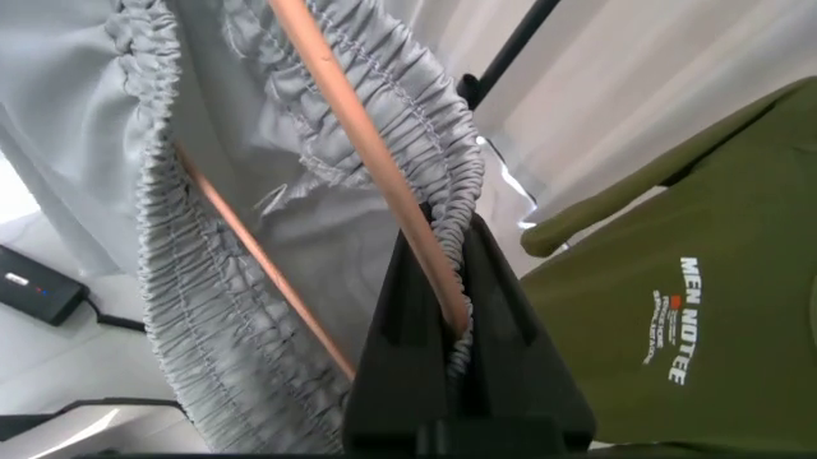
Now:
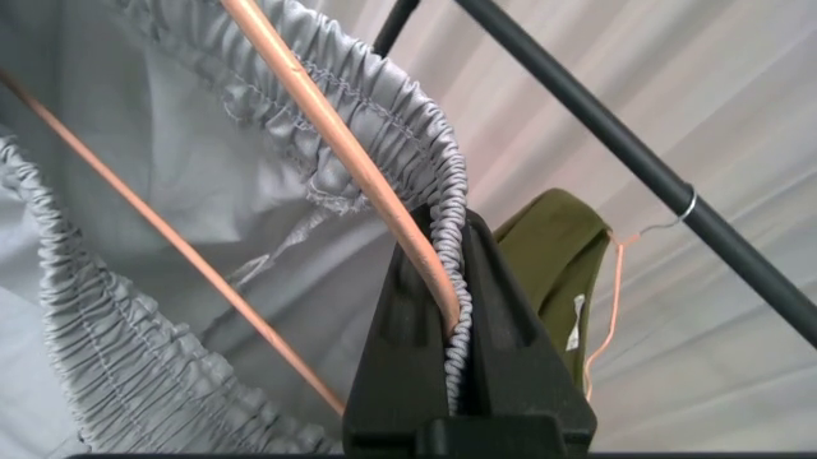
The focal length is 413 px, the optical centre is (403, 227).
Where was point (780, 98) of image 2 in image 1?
out of view
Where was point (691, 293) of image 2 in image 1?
out of view
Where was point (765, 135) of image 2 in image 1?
out of view
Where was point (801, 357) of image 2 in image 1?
out of view
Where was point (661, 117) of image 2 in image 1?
out of view
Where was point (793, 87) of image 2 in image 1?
out of view
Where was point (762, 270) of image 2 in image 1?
out of view
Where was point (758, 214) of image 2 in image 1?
out of view
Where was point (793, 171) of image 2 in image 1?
out of view
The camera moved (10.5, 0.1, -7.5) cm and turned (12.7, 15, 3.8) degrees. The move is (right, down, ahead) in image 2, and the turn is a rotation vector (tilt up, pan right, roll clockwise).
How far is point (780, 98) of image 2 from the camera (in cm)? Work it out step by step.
In image 1: out of view, so can't triangulate
Depth by eye ≈ 78.2 cm
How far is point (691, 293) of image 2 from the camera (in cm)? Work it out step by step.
In image 1: out of view, so can't triangulate
Depth by eye ≈ 98.0 cm
